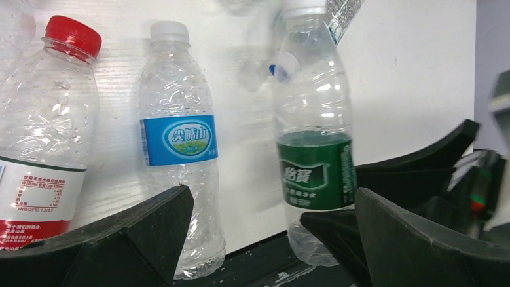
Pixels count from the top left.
**If the blue-and-white label seen at x=180, y=142 drifted to the left in the image, would it gain clearance from the green label seen at x=319, y=177?**
Yes.

**To have a horizontal scan of the image reach the green label seen at x=319, y=177 only after the blue-and-white label seen at x=180, y=142, should it begin at the left or right edge?**
Left.

